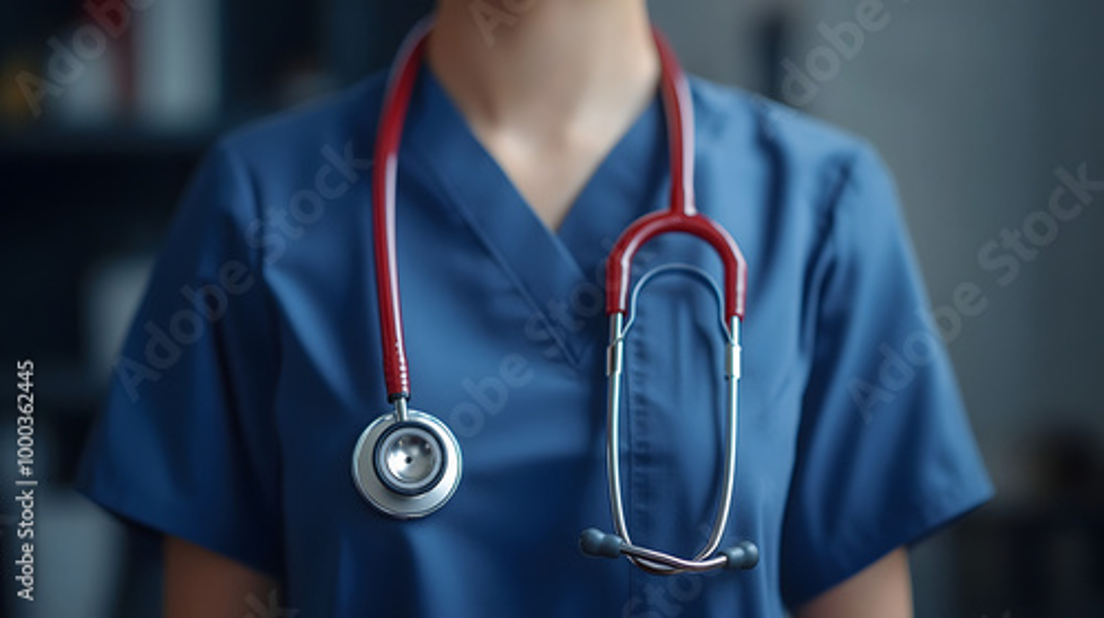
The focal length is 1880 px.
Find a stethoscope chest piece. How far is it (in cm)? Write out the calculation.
Position in the image: (407, 464)
Opposite edges: (354, 466), (460, 464)
Apparent span = sqrt((460 - 354)^2 + (466 - 464)^2) = 106 px
True span ≈ 5.2 cm
Distance = focal length * true span / apparent span = 1880 * 5.2 / 106 = 92.2 cm
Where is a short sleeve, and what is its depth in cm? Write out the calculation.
Position in the image: (871, 402)
Opposite edges: (866, 566), (875, 155)
Apparent span = sqrt((875 - 866)^2 + (566 - 155)^2) = 411 px
True span ≈ 21.9 cm
Distance = focal length * true span / apparent span = 1880 * 21.9 / 411 = 100.2 cm
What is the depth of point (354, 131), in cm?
103.6
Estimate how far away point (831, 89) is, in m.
1.32
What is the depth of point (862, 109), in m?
1.32
